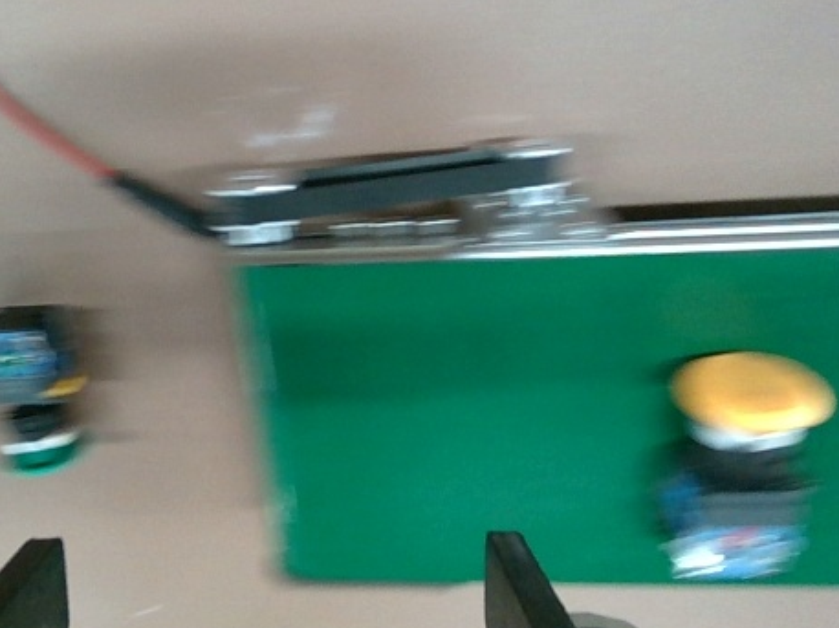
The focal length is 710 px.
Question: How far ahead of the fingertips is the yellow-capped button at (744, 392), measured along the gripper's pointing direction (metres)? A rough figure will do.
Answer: 0.08m

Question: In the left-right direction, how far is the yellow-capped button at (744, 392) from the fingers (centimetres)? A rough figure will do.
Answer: 15cm right

